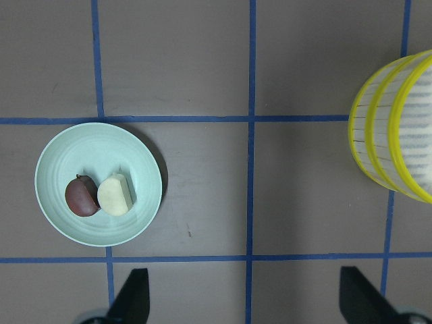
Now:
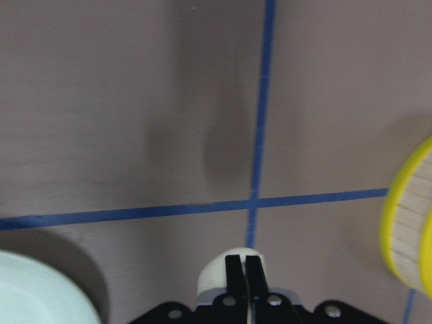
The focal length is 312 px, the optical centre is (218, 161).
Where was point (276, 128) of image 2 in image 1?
[263, 71]
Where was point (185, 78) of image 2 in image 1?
[208, 43]
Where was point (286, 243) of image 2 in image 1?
[276, 148]
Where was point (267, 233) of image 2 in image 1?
[262, 139]
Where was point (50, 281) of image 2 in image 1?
[137, 152]
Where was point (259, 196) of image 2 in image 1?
[255, 114]
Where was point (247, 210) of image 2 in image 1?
[247, 123]
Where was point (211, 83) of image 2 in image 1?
[222, 45]
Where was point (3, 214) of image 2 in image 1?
[118, 115]
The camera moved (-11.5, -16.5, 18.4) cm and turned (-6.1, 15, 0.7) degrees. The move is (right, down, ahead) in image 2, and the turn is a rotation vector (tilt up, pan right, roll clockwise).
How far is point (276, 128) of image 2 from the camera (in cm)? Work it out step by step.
In image 1: (263, 71)
Lens distortion: small
With the camera's turn undone = (263, 71) rotated by (6.1, -15, -0.7) degrees = (180, 34)
Disparity in x = 180 - 276 = -96 px
Pixels from centre = 180 - 218 = -38 px
Depth = (focal length · move right - pixels from centre · move ahead) / disparity = (312 · (-11.5) - (-38) · 18.4) / (-96) = (-3588 - (-699.2)) / (-96) = -2888.8 / (-96) = 30.1 cm
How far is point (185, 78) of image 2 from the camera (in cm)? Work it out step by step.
In image 1: (208, 43)
Lens distortion: small
With the camera's turn undone = (208, 43) rotated by (6.1, -15, -0.7) degrees = (119, -3)
Disparity in y = -3 - 78 = -81 px
Pixels from centre = -3 - 161 = -164 px
Depth = (focal length · move down - pixels from centre · move ahead) / disparity = (312 · (-16.5) - (-164) · 18.4) / (-81) = (-5148 - (-3017.6)) / (-81) = -2130.4 / (-81) = 26.3 cm
